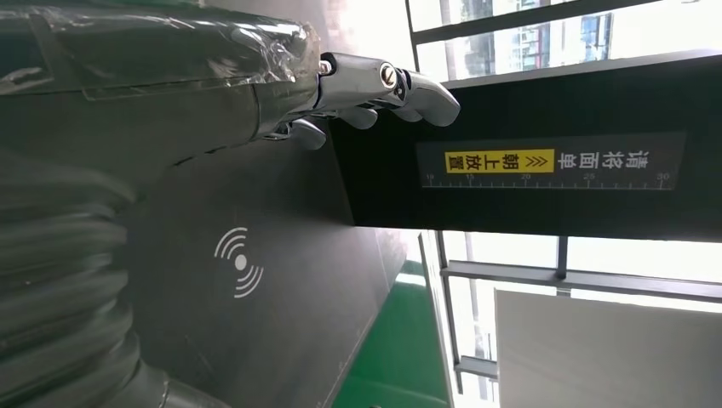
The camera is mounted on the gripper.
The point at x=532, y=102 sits 28.7 cm from the camera.
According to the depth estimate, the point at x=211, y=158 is 25.0 cm from the camera.
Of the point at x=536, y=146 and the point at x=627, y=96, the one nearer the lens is the point at x=627, y=96.
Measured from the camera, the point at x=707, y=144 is 25.3 cm away.
